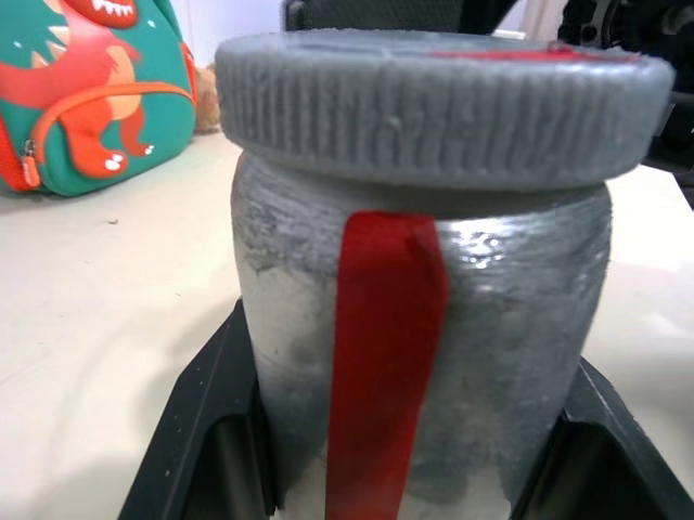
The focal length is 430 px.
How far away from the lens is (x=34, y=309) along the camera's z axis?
268mm

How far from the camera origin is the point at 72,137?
35.3 cm

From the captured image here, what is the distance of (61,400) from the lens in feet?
0.695

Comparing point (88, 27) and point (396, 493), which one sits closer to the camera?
point (396, 493)

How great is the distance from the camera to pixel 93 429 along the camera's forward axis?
0.200 m

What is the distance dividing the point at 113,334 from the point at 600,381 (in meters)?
0.259

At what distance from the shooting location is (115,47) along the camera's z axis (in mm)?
359

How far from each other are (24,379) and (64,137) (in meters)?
0.218

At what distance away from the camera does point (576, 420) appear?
5.9 cm

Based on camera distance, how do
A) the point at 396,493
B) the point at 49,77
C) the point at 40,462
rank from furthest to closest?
the point at 49,77 → the point at 40,462 → the point at 396,493

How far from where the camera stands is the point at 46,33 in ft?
1.055

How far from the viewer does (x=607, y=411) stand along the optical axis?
61 millimetres

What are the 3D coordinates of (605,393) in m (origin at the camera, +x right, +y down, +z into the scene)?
(0.039, 0.020, 0.064)

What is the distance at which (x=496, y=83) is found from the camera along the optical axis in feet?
0.150

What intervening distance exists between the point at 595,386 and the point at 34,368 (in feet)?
0.873

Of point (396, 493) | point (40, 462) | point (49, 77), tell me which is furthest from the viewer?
point (49, 77)

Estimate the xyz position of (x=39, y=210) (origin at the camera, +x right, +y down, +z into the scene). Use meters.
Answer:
(-0.272, -0.045, 0.375)

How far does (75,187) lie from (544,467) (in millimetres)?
432

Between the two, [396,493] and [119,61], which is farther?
[119,61]

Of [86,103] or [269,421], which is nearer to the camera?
[269,421]

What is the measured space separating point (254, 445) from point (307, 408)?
0.011 m

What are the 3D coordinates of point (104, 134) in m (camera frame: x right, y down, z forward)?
(-0.213, -0.112, 0.374)
